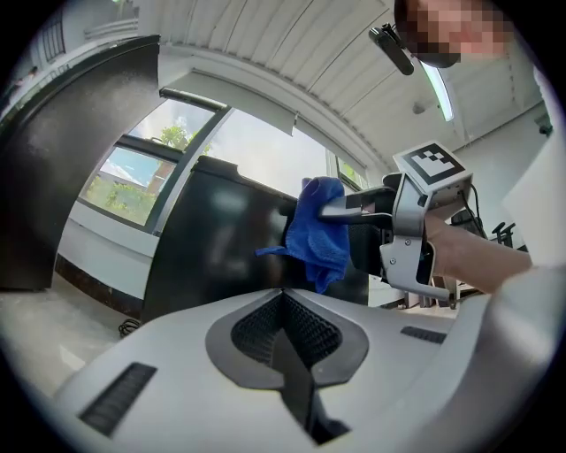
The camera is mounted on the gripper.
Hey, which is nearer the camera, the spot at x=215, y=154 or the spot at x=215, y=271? spot at x=215, y=271
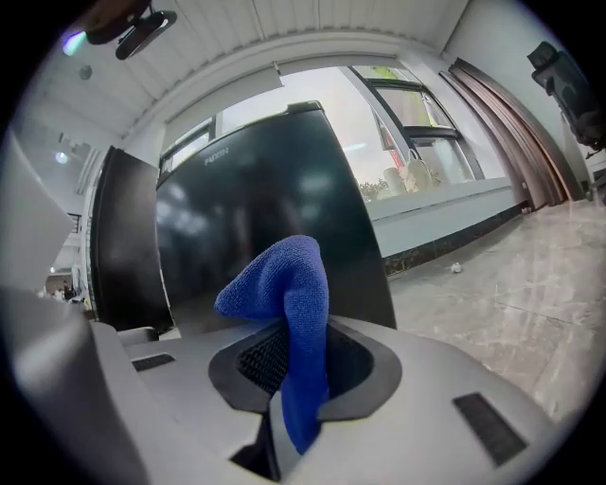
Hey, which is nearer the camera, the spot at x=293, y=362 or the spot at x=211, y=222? spot at x=293, y=362
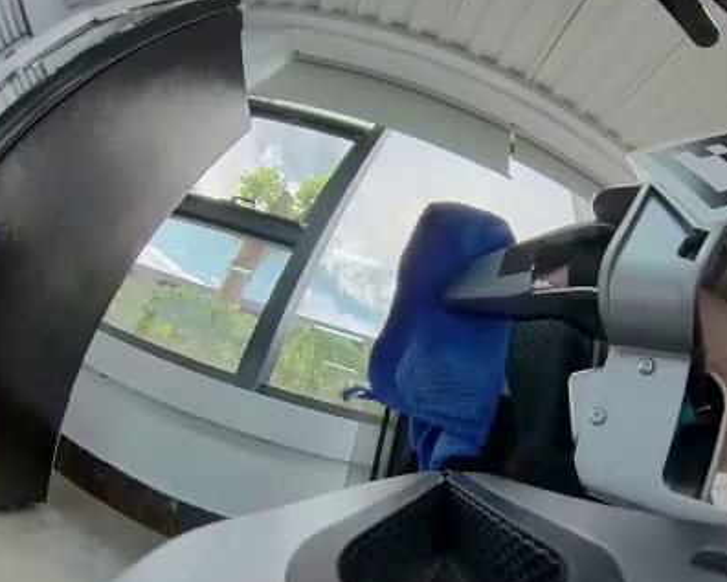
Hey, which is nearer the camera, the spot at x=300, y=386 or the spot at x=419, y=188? spot at x=300, y=386
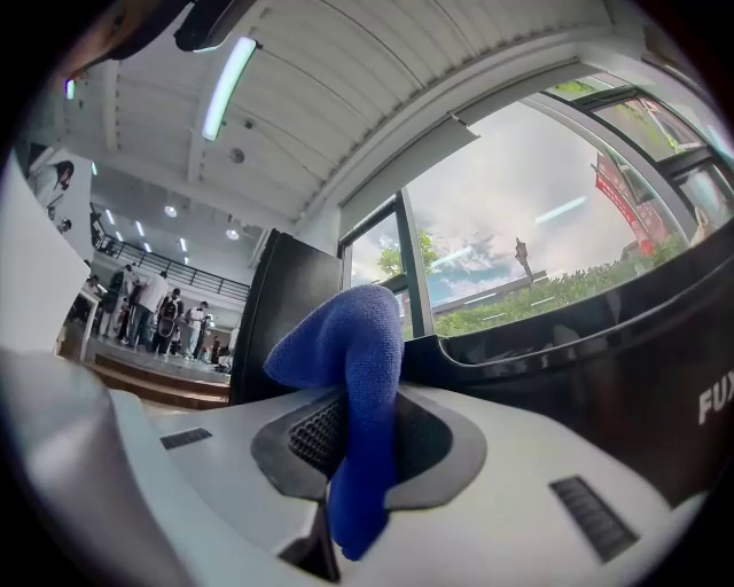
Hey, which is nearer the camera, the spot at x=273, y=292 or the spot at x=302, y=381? spot at x=302, y=381
